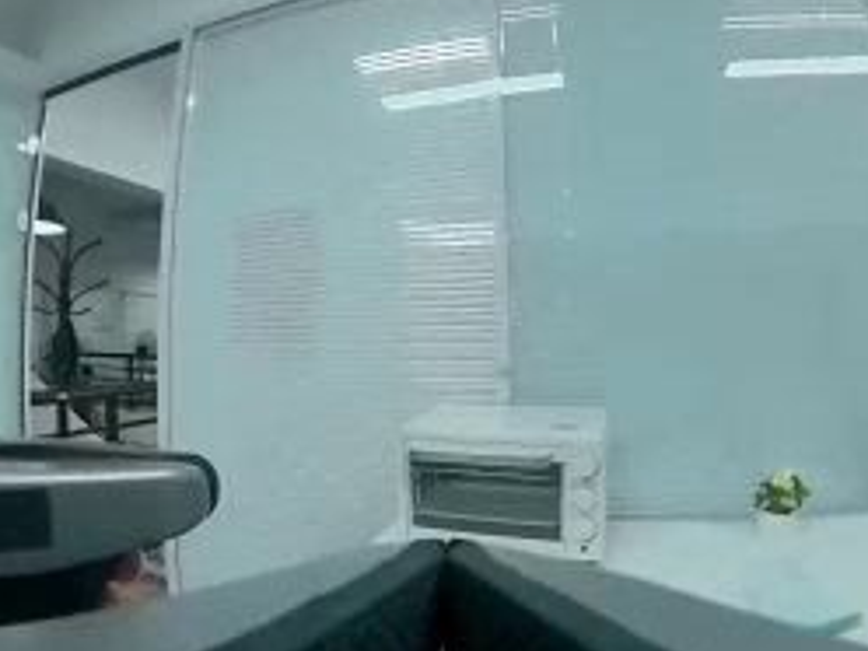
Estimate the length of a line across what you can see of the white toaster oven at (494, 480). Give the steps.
Physical size ≈ 39.6 cm
Edges: (402, 477), (602, 484)
Size in pixels = √((602 − 402)² + (484 − 477)²) = 200 px
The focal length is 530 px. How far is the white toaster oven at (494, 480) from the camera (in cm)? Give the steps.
Distance = focal length × physical size ÷ size in pixels = 530 × 39.6 ÷ 200 = 104.9 cm
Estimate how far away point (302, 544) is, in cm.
140.0
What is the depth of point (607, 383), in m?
1.22
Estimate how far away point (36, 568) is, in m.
0.13
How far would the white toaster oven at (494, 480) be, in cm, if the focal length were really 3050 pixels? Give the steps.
Distance = focal length × physical size ÷ size in pixels = 3050 × 39.6 ÷ 200 = 603.9 cm
